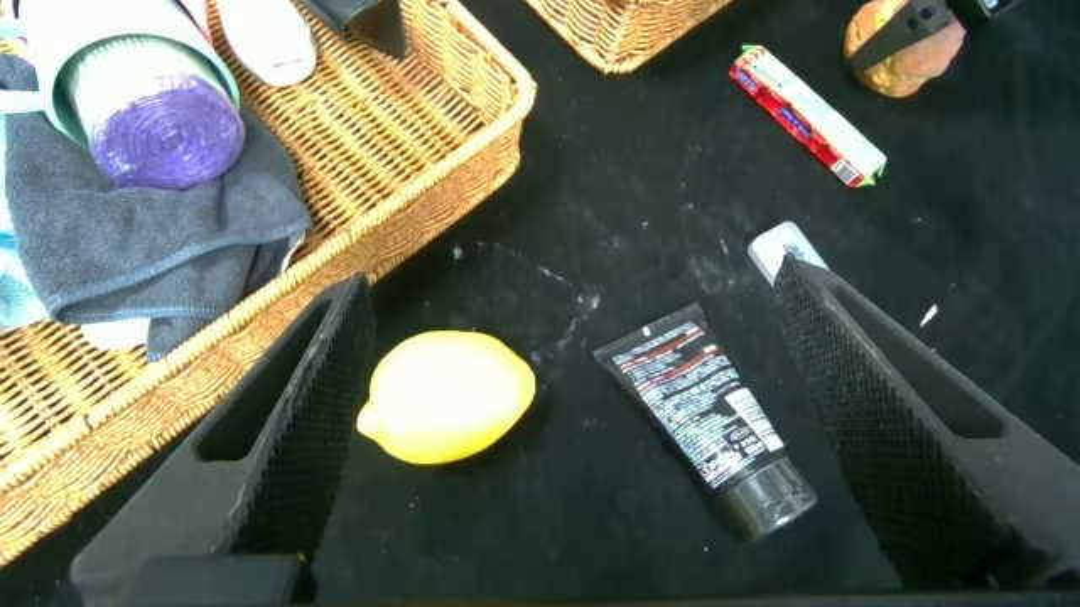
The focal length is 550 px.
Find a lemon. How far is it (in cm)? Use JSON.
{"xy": [446, 395], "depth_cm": 25.7}
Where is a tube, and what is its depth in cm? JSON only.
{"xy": [709, 418], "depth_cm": 29.2}
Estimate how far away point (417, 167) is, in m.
0.35
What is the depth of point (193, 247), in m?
0.25
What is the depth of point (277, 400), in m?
0.08
